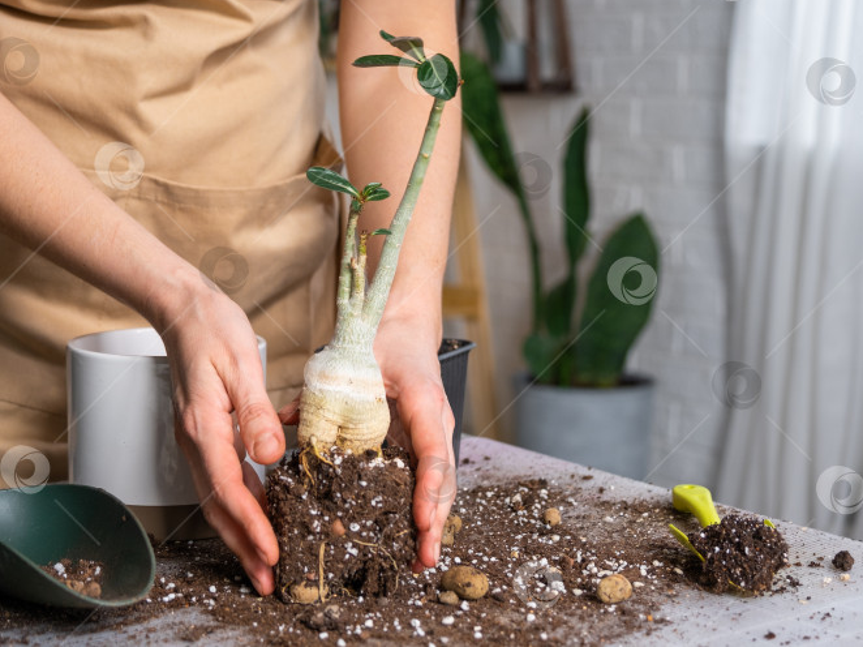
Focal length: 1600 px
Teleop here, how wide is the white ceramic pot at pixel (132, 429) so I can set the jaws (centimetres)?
12.4 centimetres.
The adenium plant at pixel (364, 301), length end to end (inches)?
9.3 inches.
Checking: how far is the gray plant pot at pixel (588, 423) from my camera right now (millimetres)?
2271 millimetres.
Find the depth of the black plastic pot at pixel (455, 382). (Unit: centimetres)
104.8 centimetres.
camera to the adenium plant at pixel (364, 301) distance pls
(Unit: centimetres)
91.2 centimetres.
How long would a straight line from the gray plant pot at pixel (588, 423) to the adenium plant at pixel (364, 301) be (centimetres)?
140.1 centimetres.
